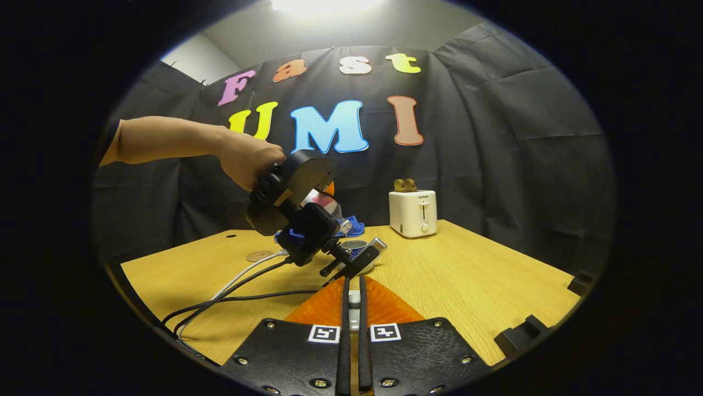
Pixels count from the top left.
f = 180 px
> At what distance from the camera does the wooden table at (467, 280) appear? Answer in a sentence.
I'd estimate 23.3 cm.
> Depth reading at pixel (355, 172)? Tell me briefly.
74.4 cm from the camera.
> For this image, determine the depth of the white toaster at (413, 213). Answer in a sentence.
It's roughly 52.1 cm from the lens.
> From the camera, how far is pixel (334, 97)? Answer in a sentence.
It's roughly 72.6 cm from the lens.
